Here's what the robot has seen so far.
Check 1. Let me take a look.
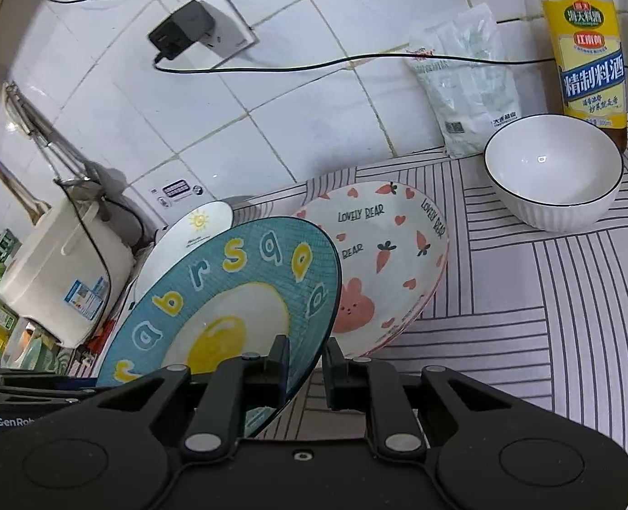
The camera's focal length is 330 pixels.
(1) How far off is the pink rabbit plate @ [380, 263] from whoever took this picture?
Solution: Maybe 0.294 m.
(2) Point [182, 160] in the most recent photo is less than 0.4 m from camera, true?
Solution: no
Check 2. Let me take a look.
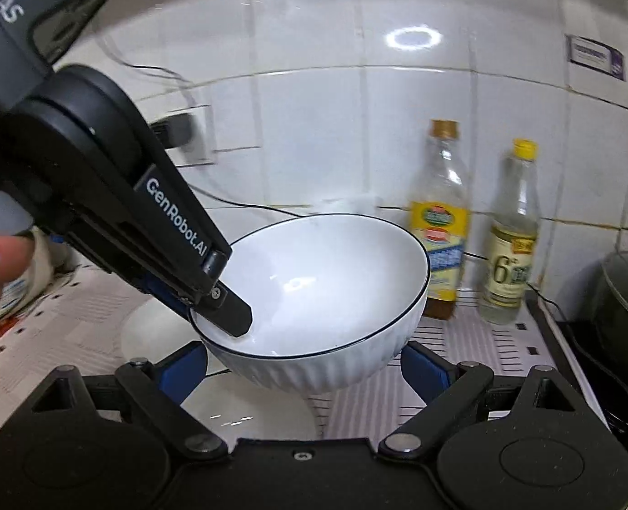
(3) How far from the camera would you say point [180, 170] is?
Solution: Roughly 0.496 m.
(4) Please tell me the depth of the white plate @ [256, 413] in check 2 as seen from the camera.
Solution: That's 0.298 m.
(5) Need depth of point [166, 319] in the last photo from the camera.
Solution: 0.421 m, roughly.
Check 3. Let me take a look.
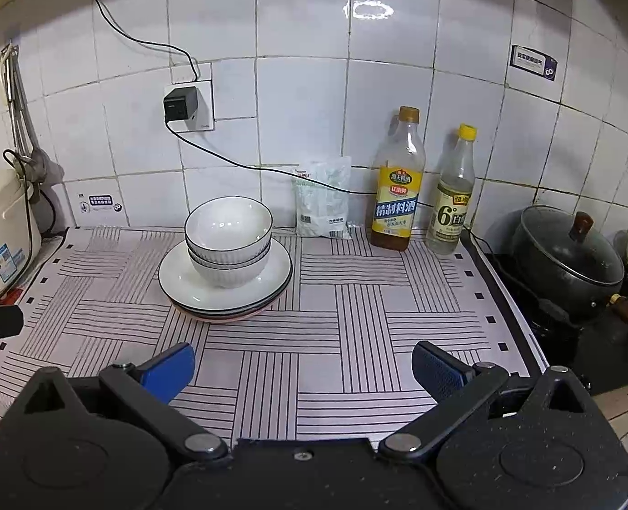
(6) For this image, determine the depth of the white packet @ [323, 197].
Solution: Somewhere near 0.583 m.
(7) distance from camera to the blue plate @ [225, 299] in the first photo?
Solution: Approximately 0.222 m.
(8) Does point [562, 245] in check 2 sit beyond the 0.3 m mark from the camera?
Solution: yes
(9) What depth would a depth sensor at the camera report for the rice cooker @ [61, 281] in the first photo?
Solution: I'd estimate 0.445 m.
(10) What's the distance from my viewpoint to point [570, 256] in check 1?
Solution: Estimated at 0.203 m.
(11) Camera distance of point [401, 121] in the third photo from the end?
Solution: Depth: 0.366 m.
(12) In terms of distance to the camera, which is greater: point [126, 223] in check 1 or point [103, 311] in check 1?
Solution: Point [126, 223] in check 1 lies farther out.
